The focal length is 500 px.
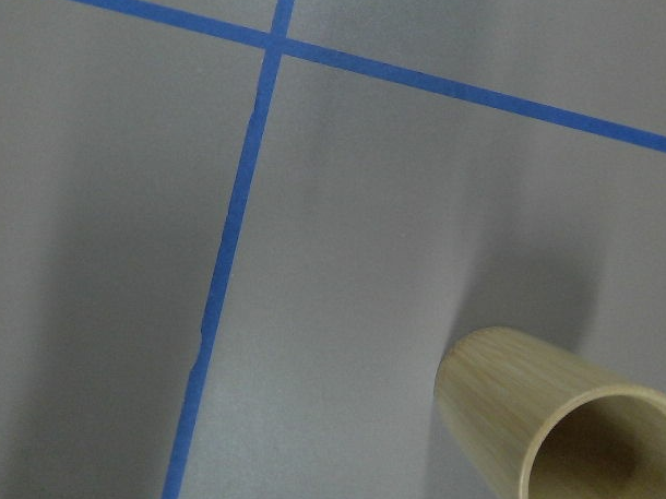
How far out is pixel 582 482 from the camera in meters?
0.27

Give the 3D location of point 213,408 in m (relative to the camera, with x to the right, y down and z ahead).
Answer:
(-0.073, 0.098, 0.312)

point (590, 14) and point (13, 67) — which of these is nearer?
point (13, 67)

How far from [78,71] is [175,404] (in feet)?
0.69

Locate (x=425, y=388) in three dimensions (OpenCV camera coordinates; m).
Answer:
(0.059, 0.088, 0.320)

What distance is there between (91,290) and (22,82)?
13.0 centimetres

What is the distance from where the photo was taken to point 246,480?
1.031 feet

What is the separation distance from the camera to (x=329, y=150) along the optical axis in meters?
0.31

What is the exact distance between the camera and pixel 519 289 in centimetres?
32.2

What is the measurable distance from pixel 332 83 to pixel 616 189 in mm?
195

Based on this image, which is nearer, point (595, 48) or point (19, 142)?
point (19, 142)

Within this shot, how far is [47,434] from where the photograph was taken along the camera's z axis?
306 millimetres

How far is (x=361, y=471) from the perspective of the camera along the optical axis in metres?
0.32

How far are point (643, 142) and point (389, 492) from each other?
27.9cm

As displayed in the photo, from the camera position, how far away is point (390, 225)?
1.037ft

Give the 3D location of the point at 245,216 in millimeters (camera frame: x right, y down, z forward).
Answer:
(-54, -20, 310)

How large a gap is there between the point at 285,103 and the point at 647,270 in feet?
0.84

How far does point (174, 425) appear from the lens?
31.0 cm

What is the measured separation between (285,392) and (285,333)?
0.04 m

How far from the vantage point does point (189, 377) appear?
0.31 meters
